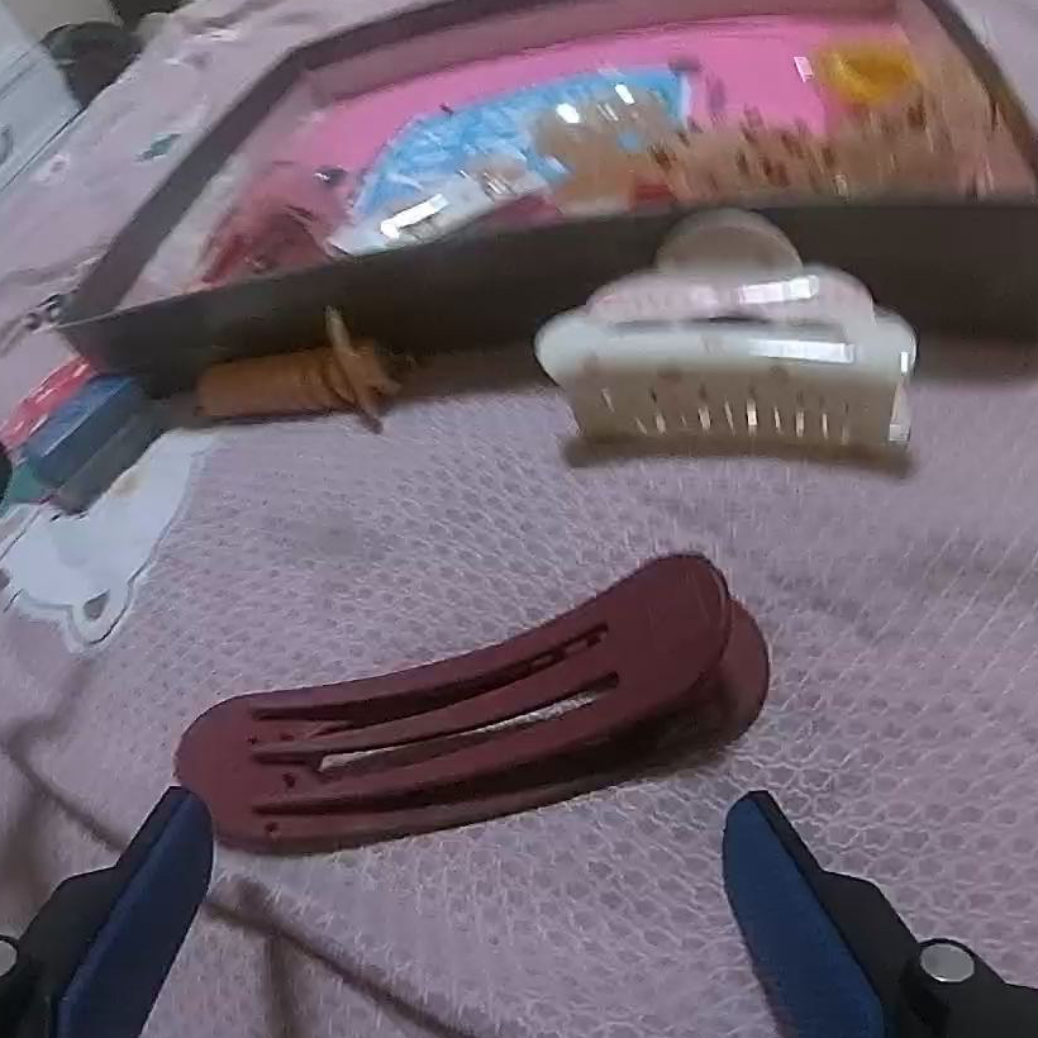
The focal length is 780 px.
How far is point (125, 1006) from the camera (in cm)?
7.7
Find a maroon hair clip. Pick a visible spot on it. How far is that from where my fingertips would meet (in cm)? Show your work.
Where the fingertips would meet: at (474, 814), depth ≈ 12.9 cm
Maroon hair clip: at (476, 704), depth ≈ 13.8 cm
Forward = object depth - fingertip depth = 13.8 - 12.9 = 0.9 cm
Right of the fingertips ≈ 0.0 cm
Down from the fingertips ≈ -1.8 cm
Distance = √(forward² + right² + down²) = √(0.9² + 0.0² + (-1.8)²) = 2.0 cm
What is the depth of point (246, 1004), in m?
0.133
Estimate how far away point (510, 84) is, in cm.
28.6
